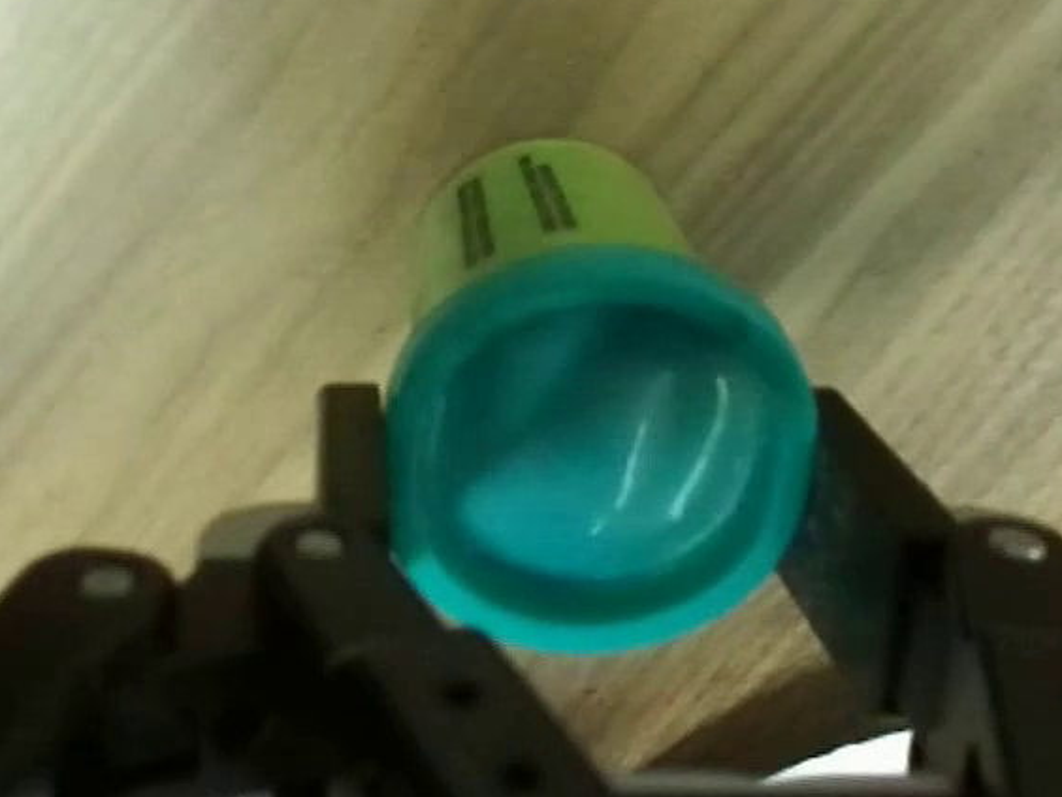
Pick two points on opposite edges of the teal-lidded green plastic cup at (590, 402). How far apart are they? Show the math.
Physical span ≈ 4.7 cm
Opposite edges: (397, 363), (813, 449)
Apparent span = √((813 − 397)² + (449 − 363)²) = 425 px
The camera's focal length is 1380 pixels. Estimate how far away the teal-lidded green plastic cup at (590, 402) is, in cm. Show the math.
Distance from the camera = focal length × physical span ÷ apparent span = 1380 × 4.7 ÷ 425 = 15.3 cm
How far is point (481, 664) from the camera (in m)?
0.10
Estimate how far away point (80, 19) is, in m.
0.19
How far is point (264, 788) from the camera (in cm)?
12.1
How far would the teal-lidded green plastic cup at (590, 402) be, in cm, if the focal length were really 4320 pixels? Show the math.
Distance from the camera = focal length × physical span ÷ apparent span = 4320 × 4.7 ÷ 425 = 47.8 cm
